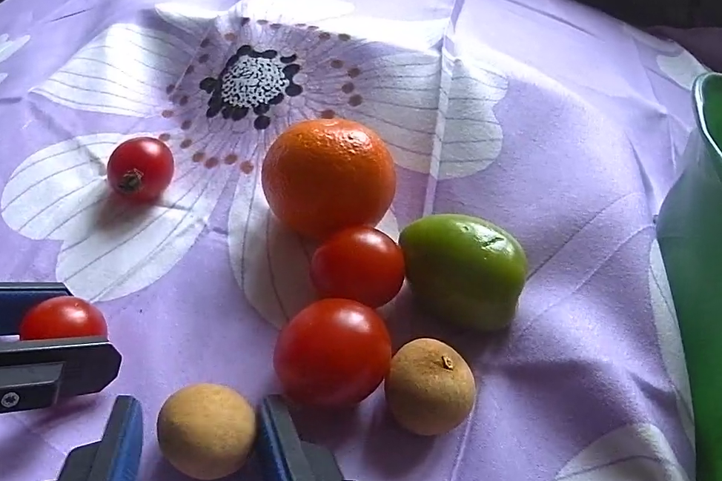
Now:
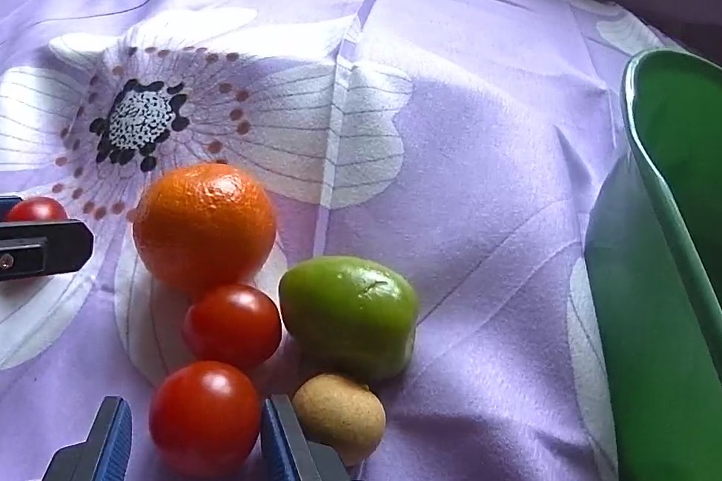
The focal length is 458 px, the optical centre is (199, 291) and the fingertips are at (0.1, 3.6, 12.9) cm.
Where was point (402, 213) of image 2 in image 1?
[502, 189]
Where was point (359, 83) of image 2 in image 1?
[462, 74]
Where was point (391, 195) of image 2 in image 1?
[492, 173]
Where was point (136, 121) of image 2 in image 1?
[251, 83]
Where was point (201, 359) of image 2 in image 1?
[329, 296]
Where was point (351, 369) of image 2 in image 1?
[460, 322]
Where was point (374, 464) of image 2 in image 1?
[484, 408]
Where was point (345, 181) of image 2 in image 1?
[451, 157]
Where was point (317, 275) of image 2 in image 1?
[440, 227]
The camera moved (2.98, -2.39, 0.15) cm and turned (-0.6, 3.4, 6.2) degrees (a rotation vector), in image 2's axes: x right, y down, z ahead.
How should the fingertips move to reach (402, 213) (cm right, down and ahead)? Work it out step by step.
In image 1: (502, 189)
Lens distortion: too large to triangulate
Depth ≈ 14.4 cm
Right of the camera ≈ 7.0 cm
Down from the camera ≈ -2.7 cm
Offset = (right, down, depth) − fingertips = (7.0, -2.7, 14.4) − (0.1, 3.6, 12.9) = (6.9, -6.3, 1.5) cm
Would closing now pinch that exact spot? no
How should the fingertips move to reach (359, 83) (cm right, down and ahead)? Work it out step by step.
In image 1: (462, 74)
Lens distortion: too large to triangulate
Depth ≈ 16.3 cm
Right of the camera ≈ 6.5 cm
Down from the camera ≈ -8.4 cm
Offset = (right, down, depth) − fingertips = (6.5, -8.4, 16.3) − (0.1, 3.6, 12.9) = (6.4, -12.0, 3.4) cm
Would closing now pinch that exact spot? no
